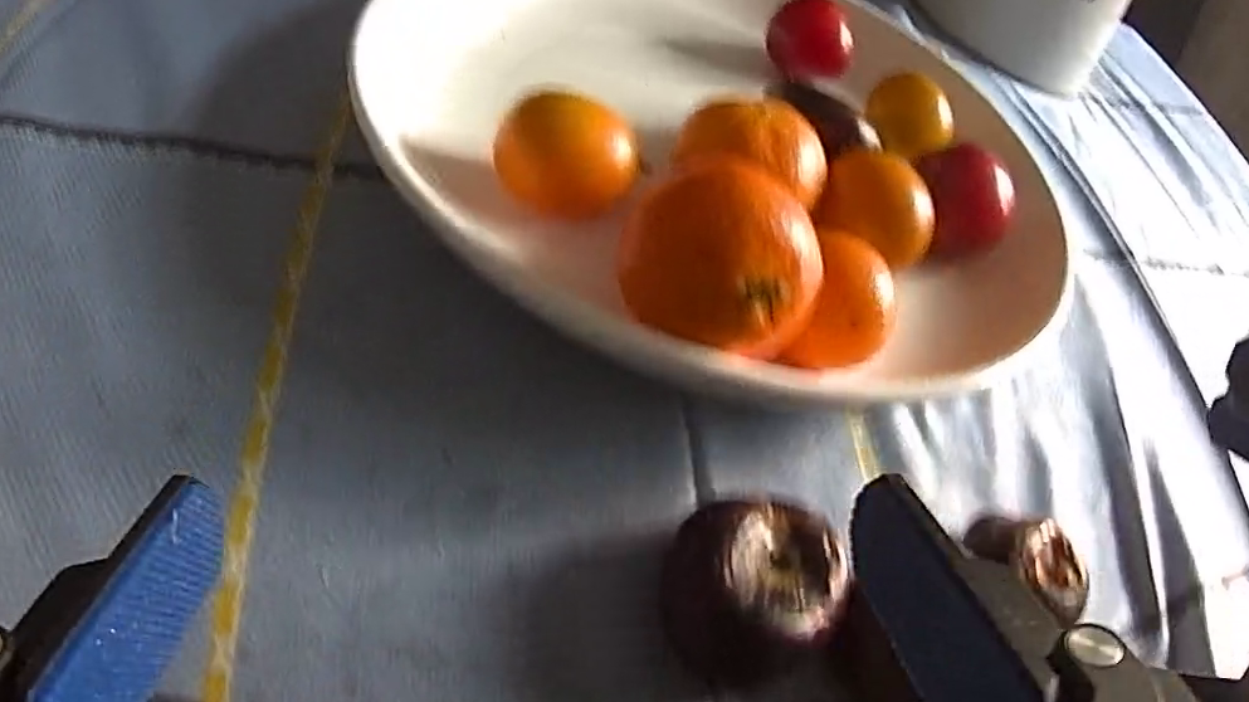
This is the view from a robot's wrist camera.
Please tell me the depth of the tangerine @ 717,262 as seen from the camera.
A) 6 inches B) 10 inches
A
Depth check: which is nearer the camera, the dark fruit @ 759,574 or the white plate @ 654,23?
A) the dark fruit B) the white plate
A
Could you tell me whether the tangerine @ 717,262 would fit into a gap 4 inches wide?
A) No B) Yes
B
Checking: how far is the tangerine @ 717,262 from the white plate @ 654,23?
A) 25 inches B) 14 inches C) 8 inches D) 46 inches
C
